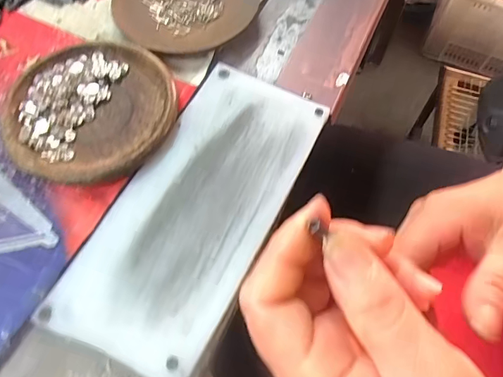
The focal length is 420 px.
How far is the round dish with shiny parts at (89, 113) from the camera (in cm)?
29.3
